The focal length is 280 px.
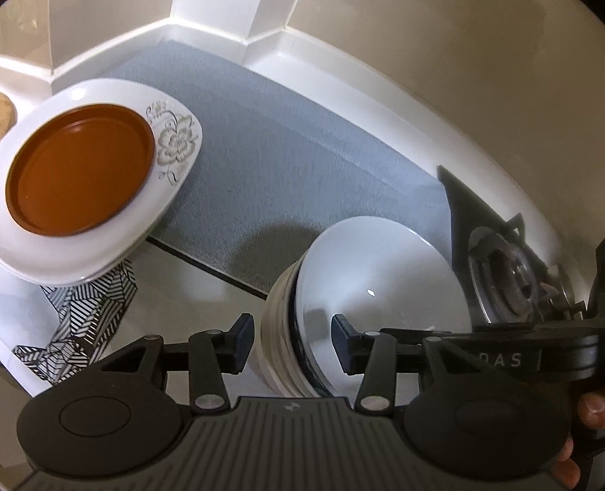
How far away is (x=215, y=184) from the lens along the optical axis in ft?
0.817

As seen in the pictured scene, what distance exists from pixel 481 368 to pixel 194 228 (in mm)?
216

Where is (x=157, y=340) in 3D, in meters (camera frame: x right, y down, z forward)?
(-0.048, 0.030, 0.086)

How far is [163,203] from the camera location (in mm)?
187

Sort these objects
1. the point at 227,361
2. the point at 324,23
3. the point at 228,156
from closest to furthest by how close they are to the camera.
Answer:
the point at 227,361 < the point at 228,156 < the point at 324,23

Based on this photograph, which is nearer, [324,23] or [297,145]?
[297,145]

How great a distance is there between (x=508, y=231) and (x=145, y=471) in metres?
0.545

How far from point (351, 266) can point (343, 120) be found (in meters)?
0.268

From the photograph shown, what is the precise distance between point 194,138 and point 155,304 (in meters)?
0.136

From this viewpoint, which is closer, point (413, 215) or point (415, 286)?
point (415, 286)

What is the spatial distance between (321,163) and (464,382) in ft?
0.938

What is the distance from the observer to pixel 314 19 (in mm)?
377

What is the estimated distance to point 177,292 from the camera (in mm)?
195

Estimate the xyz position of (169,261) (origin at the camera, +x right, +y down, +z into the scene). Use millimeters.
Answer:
(-97, 6, 202)

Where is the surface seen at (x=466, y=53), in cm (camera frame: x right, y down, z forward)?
(29.0, -34.5, 33.3)

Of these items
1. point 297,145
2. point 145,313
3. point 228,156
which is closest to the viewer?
point 145,313

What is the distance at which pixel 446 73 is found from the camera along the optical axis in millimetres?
379

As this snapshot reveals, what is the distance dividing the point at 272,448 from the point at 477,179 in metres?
0.612

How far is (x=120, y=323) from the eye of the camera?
0.166 meters

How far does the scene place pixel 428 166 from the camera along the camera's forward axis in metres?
0.426

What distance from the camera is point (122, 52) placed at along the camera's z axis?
0.253 metres

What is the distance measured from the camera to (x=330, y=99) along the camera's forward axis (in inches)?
15.80

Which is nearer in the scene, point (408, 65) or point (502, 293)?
point (502, 293)
